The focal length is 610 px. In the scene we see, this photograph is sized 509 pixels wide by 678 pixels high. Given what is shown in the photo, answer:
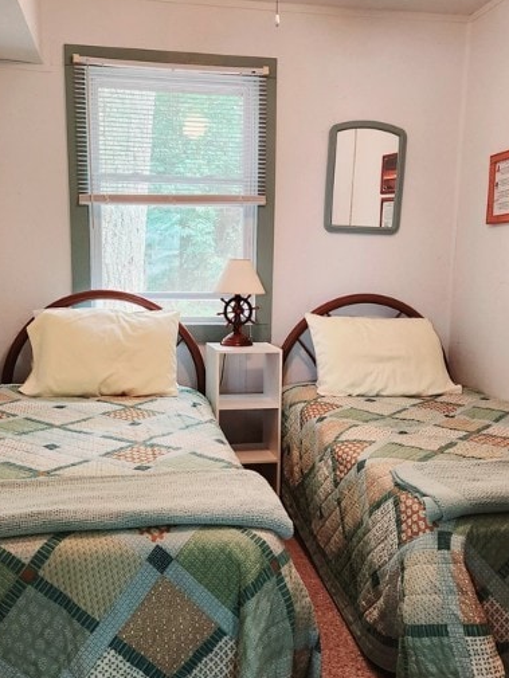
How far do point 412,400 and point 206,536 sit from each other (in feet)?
5.70

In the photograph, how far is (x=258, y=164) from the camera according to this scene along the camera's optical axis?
3.18 meters

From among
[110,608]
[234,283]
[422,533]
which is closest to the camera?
[110,608]

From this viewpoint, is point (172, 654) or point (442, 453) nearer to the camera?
point (172, 654)

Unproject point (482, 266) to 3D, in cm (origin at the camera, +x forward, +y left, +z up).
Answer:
(317, -116, 37)

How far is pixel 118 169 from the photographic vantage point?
10.1 feet

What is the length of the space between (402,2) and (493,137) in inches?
31.6

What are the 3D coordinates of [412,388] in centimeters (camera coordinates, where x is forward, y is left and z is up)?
(297, -76, -24)

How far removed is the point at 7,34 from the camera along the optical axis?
8.29ft

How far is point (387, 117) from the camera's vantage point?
130 inches

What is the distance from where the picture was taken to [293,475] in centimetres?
277

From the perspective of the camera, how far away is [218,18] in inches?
121

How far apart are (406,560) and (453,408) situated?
1214 millimetres

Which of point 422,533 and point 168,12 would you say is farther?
point 168,12

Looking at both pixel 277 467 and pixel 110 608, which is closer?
pixel 110 608

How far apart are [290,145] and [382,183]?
53 cm

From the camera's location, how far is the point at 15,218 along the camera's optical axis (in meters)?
3.00

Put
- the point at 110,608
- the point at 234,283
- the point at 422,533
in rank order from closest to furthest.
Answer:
1. the point at 110,608
2. the point at 422,533
3. the point at 234,283

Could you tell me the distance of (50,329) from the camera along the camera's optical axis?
2724 mm

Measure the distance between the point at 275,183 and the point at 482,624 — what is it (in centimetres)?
233

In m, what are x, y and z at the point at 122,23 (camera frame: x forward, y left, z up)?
(2.99, 0.63, 1.52)

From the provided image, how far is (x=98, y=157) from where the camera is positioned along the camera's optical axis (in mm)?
3044

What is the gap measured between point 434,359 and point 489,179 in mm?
935
